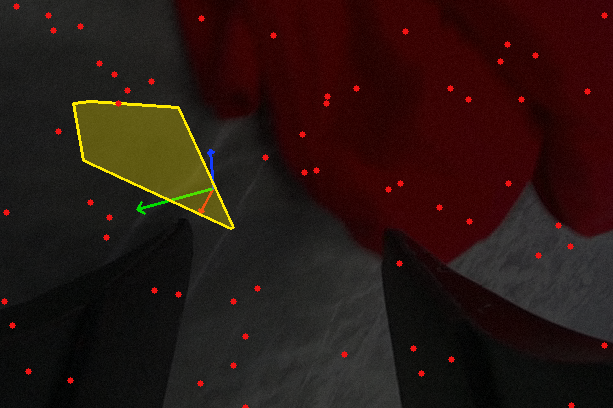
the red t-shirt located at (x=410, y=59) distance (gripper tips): 6.2 cm
